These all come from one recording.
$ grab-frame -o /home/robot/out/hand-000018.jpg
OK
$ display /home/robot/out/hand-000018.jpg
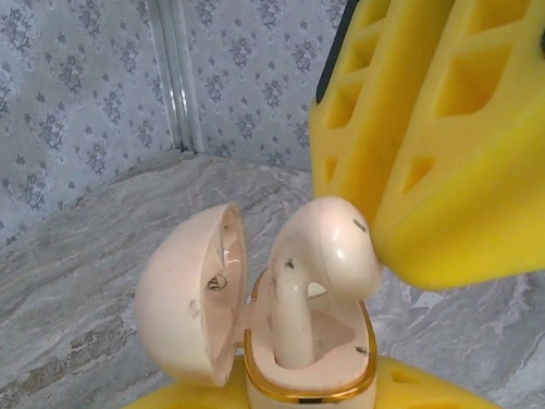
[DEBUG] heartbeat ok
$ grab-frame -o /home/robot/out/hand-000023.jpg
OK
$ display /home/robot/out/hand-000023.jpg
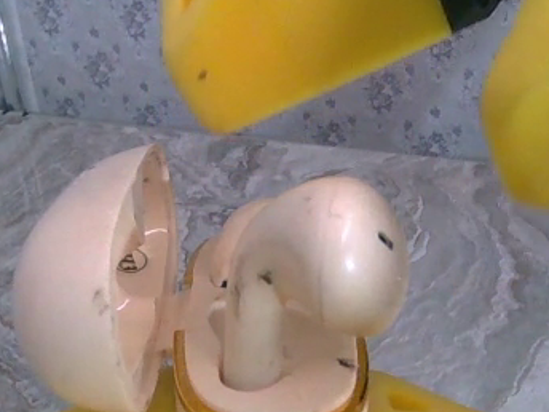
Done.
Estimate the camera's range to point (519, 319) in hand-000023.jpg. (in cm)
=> 43.1 cm.
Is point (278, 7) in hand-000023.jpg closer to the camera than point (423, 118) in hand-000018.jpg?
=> No.
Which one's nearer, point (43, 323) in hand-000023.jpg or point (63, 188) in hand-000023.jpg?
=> Point (43, 323) in hand-000023.jpg.
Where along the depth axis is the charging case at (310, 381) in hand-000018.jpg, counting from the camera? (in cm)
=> 6.2 cm.
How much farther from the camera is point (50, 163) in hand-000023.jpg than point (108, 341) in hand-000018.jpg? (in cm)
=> 22.4 cm.
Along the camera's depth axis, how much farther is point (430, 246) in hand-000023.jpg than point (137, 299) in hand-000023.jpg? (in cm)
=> 43.3 cm.
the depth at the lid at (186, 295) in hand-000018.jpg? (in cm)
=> 6.4 cm.
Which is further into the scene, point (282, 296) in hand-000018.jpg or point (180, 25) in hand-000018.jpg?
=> Point (180, 25) in hand-000018.jpg.
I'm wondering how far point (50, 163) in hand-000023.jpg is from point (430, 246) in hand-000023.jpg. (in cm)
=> 37.9 cm.
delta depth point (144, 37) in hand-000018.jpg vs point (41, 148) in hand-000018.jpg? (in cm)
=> 13.6 cm.
